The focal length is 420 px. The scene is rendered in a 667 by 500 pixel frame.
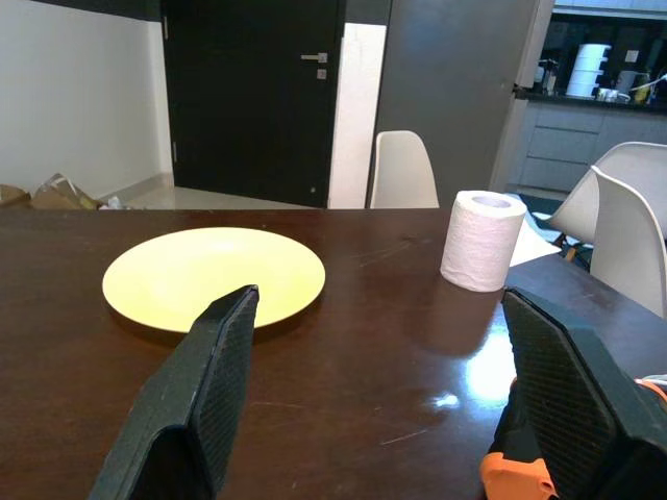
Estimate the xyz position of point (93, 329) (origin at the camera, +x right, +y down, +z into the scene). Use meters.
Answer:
(-0.207, 0.072, 0.351)

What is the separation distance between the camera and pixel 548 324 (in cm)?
8.5

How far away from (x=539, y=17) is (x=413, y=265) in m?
1.19

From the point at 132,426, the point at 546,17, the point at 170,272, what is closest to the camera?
the point at 132,426

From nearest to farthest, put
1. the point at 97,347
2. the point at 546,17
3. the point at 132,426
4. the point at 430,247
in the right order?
the point at 132,426, the point at 97,347, the point at 430,247, the point at 546,17

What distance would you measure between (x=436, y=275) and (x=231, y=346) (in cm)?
43.7

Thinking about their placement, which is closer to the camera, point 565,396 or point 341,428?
point 565,396

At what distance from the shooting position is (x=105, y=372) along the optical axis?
30.8 centimetres

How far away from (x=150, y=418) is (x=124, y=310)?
324 millimetres

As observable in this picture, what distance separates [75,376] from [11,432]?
2.00 inches

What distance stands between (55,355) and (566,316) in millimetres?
360

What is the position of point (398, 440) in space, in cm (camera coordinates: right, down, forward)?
(4.0, 12.8, 27.3)

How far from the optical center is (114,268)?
41.1 cm

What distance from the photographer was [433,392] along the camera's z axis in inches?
12.45

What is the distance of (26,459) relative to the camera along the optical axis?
24.1 centimetres

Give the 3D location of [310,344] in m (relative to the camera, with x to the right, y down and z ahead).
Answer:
(-0.023, 0.085, 0.358)

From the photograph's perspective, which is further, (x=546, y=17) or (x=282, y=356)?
(x=546, y=17)

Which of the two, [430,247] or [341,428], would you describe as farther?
[430,247]

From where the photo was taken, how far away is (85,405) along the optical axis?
278 mm

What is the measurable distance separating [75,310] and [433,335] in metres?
0.32

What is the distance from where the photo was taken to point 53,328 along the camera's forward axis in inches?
13.71

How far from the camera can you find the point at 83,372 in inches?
12.07

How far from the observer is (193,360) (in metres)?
0.07
